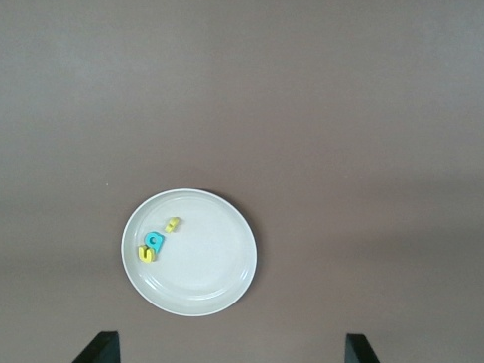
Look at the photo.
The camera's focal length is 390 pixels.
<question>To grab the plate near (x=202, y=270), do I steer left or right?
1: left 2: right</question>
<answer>1</answer>
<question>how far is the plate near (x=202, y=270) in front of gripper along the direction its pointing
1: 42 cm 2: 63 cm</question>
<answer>1</answer>
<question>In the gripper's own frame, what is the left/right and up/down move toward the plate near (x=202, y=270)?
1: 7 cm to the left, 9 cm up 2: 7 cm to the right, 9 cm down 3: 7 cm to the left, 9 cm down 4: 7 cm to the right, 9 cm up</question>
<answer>3</answer>
